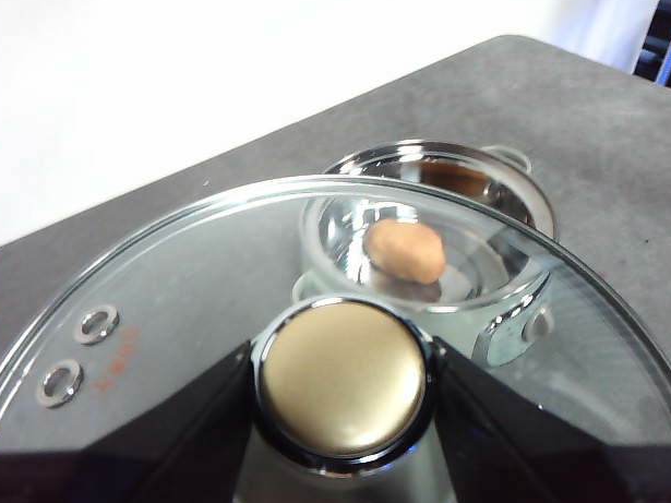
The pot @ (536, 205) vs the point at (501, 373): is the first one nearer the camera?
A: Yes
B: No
B
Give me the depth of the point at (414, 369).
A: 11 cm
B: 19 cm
A
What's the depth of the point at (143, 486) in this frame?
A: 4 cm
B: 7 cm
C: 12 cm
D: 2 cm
B
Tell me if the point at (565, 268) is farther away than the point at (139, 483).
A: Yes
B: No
A
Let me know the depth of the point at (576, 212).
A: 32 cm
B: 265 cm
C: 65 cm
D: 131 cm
C
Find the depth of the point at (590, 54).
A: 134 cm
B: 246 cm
A
